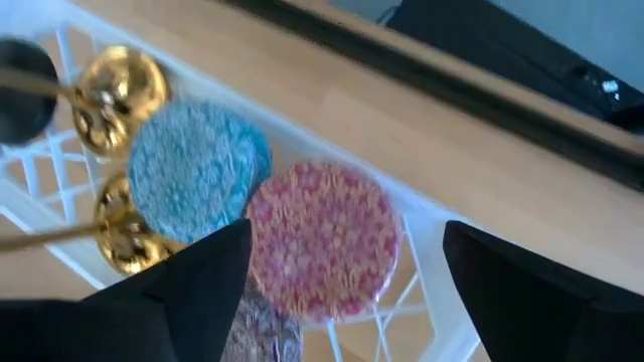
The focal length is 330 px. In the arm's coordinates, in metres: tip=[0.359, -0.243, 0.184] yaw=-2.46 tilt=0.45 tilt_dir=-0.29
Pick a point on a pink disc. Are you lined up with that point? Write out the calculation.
Pink disc: pixel (324, 239)
Going straight down, the gripper lands at: (357, 231)
Offset right in the picture ≈ -0.012 m
Offset up in the picture ≈ -0.004 m
Picture right, in the arm's axes = (cos(yaw), sin(yaw)) = (cos(-2.46), sin(-2.46)) = (-0.777, -0.630)
Picture up, in the arm's axes = (-sin(yaw), cos(yaw)) = (0.630, -0.777)
Move = offset right * picture right + offset up * picture up = -0.012 * (-0.777, -0.630) + (-0.004) * (0.630, -0.777) = (0.007, 0.011) m
New position = tip + move = (0.359, -0.243) + (0.007, 0.011) = (0.366, -0.232) m
Length of the move = sqrt(0.007^2 + 0.011^2) = 0.013 m
Lined up (within 0.02 m)? 0.013 < 0.02, so yes
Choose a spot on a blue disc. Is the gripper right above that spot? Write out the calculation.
Blue disc: pixel (197, 173)
Going straight down, the gripper lands at: (357, 231)
Offset right in the picture ≈ -0.065 m
Offset up in the picture ≈ 0.021 m
Picture right, in the arm's axes = (cos(yaw), sin(yaw)) = (cos(-2.46), sin(-2.46)) = (-0.777, -0.630)
Picture up, in the arm's axes = (-sin(yaw), cos(yaw)) = (0.630, -0.777)
Move = offset right * picture right + offset up * picture up = -0.065 * (-0.777, -0.630) + 0.021 * (0.630, -0.777) = (0.064, 0.025) m
New position = tip + move = (0.359, -0.243) + (0.064, 0.025) = (0.423, -0.218) m
Length of the move = sqrt(0.064^2 + 0.025^2) = 0.069 m
Lined up (within 0.02 m)? 0.069 >= 0.02, so no
